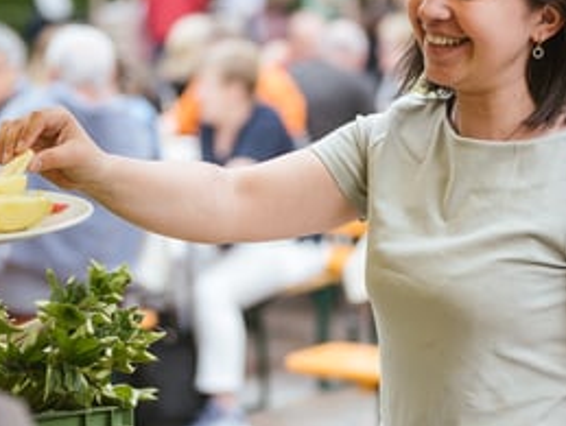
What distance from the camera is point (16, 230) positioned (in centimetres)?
291

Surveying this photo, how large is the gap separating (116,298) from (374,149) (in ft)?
1.76

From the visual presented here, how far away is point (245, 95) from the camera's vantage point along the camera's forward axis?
29.8 ft

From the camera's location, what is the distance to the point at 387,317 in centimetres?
317

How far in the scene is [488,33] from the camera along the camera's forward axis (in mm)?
3020

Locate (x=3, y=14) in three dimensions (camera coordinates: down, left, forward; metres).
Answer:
(-3.09, 4.35, 30.00)

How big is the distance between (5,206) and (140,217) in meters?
0.45

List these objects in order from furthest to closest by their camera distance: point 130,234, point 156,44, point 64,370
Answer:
point 156,44, point 130,234, point 64,370

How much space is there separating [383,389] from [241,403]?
630 cm

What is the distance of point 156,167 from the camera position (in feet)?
10.9

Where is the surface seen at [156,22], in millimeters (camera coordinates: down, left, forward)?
(-2041, 1360, 20780)

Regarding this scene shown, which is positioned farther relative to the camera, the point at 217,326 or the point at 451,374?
the point at 217,326

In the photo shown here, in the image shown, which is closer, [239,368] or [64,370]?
[64,370]

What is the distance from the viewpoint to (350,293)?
8.34 metres

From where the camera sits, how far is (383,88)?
46.5ft

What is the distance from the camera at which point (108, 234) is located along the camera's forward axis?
7.92 metres

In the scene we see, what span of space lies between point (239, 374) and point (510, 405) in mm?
5630

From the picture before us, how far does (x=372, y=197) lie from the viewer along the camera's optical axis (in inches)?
127

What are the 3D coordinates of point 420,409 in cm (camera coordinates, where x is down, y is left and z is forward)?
(32, -22, 314)

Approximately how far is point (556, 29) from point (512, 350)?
20.3 inches

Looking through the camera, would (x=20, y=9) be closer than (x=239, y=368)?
No

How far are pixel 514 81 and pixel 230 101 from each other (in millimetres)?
5980

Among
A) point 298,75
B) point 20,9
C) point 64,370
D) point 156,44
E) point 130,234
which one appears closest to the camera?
point 64,370
